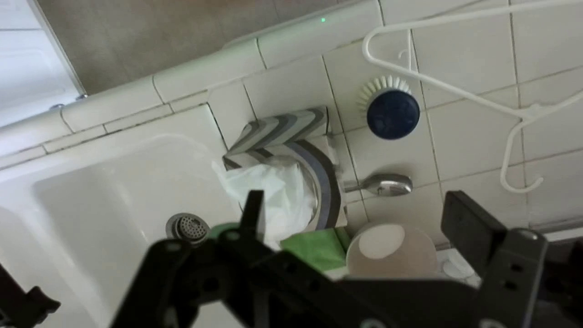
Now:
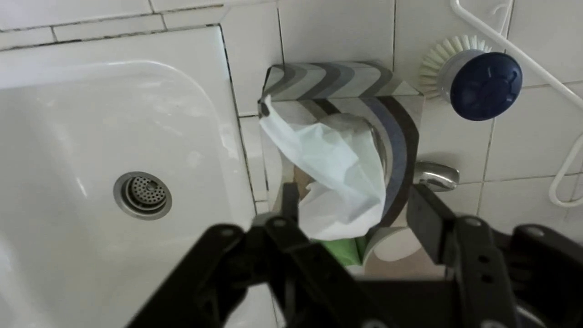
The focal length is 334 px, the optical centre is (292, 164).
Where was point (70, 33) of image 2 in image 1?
[114, 126]
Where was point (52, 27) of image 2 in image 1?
[103, 125]
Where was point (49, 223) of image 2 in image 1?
[121, 263]
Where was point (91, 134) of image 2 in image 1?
[143, 189]
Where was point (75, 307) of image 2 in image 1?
hidden
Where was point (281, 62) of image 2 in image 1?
[255, 119]
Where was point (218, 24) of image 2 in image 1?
[206, 102]
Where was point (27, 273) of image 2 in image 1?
[109, 302]
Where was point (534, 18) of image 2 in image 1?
[434, 53]
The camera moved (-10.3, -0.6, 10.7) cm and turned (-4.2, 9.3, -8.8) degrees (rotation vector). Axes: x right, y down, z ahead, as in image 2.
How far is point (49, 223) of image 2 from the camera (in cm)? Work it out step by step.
In image 1: (121, 263)
Lens distortion: small
With the camera's turn undone = (121, 263) rotated by (4.2, -9.3, 8.8) degrees = (37, 212)
Shift in x = 37 − 49 = -12 px
Pixels from centre = 37 − 292 = -255 px
Depth = (focal length × move right − pixels from centre × move ahead) ÷ shift = (334 × (-10.3) − (-255) × 10.7) ÷ (-12) = (-3440.2 − (-2728.5)) ÷ (-12) = -711.7 ÷ (-12) = 59.3 cm
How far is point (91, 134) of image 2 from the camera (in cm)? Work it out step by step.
In image 1: (143, 189)
Lens distortion: small
With the camera's turn undone = (143, 189) rotated by (4.2, -9.3, 8.8) degrees = (72, 136)
Shift in x = 72 − 91 = -19 px
Pixels from centre = 72 − 292 = -220 px
Depth = (focal length × move right − pixels from centre × move ahead) ÷ shift = (334 × (-10.3) − (-220) × 10.7) ÷ (-19) = (-3440.2 − (-2354)) ÷ (-19) = -1086.2 ÷ (-19) = 57.2 cm
